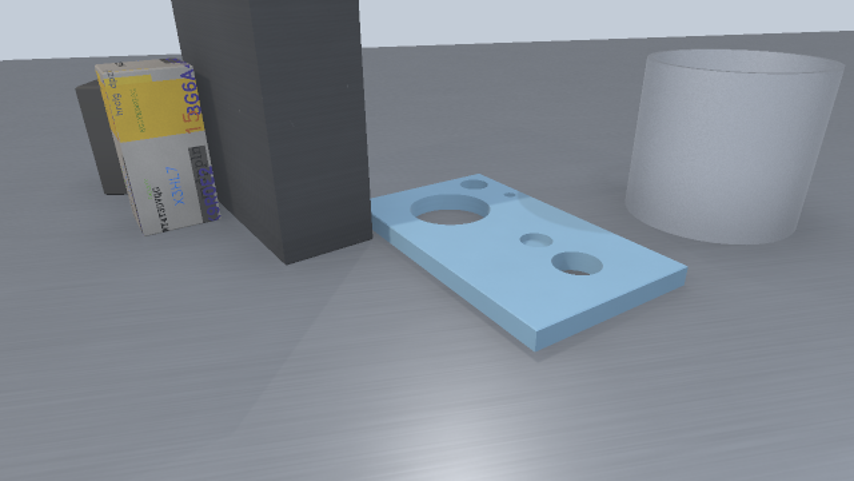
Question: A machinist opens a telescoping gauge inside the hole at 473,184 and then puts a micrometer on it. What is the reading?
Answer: 0.7 inches.

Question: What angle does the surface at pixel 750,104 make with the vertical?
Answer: 0°.

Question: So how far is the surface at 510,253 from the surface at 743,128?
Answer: 4.8 inches.

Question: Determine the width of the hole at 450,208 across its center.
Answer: 1.7 inches.

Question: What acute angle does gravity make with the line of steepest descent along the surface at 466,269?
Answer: 89°.

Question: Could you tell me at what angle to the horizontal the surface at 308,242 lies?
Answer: 90°.

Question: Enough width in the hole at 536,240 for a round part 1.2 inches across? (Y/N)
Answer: N.

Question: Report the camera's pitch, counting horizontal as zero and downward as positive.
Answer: 26°.

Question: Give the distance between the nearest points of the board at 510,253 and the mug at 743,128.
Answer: 1.6 inches.

